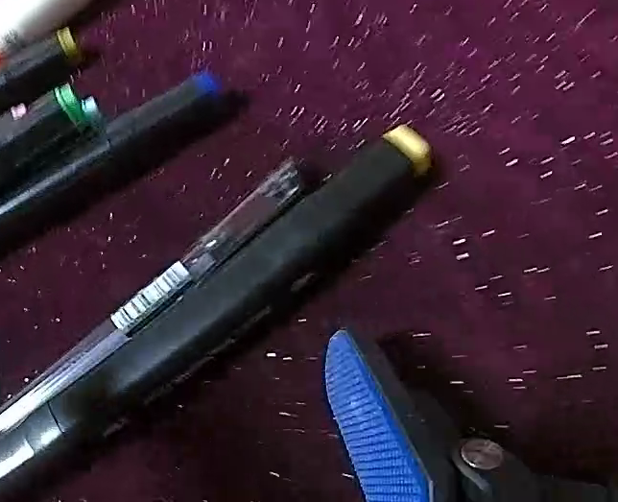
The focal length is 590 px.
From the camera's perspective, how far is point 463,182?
0.155 meters

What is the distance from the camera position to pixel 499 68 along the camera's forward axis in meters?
0.170

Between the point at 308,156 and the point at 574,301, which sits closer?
the point at 574,301

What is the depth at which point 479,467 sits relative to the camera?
8.1 centimetres

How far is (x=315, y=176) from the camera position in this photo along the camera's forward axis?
0.539 feet

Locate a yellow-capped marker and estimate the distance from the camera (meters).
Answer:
(249, 286), 0.138 meters

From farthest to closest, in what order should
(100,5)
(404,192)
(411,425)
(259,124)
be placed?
(100,5) > (259,124) > (404,192) > (411,425)

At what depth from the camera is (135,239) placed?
0.538 ft

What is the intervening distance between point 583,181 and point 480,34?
0.200 feet

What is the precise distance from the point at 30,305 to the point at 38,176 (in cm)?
3.9

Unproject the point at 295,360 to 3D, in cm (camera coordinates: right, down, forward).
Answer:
(-0.3, 2.6, 14.0)

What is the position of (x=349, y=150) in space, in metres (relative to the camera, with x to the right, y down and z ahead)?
(0.012, -0.028, 0.166)

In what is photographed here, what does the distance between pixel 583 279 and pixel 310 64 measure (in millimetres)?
107

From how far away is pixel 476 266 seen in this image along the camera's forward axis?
5.67 inches

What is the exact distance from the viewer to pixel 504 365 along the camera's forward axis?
131 millimetres

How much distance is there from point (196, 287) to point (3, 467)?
2.58 inches

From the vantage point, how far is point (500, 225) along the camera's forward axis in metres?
0.148

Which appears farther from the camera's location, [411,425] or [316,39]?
[316,39]
